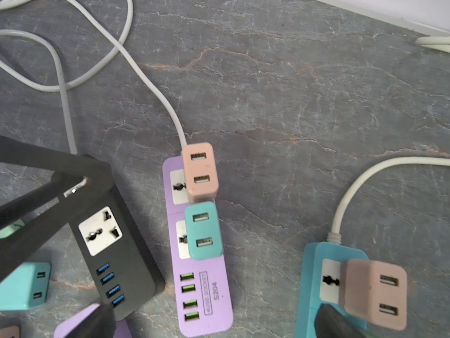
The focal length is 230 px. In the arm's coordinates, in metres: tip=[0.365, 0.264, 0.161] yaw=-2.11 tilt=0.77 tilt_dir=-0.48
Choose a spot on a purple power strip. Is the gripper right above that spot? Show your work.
Purple power strip: at (211, 294)
Going straight down, the gripper lands at: (218, 288)
Error right in the image ~ -0.006 m
Error up in the image ~ -0.005 m
Image right, in the arm's axes = (cos(yaw), sin(yaw)) = (cos(-2.11), sin(-2.11)) = (-0.513, -0.858)
Image up, in the arm's axes = (-sin(yaw), cos(yaw)) = (0.858, -0.513)
Move = error right * image right + error up * image up = -0.006 * (-0.513, -0.858) + (-0.005) * (0.858, -0.513) = (-0.001, 0.008) m
Target = tip + move = (0.365, 0.264) + (-0.001, 0.008) = (0.364, 0.272) m
Distance to move = sqrt((-0.001)**2 + 0.008**2) = 0.008 m
Lined up (within 0.02 m)? 0.008 < 0.02, so yes
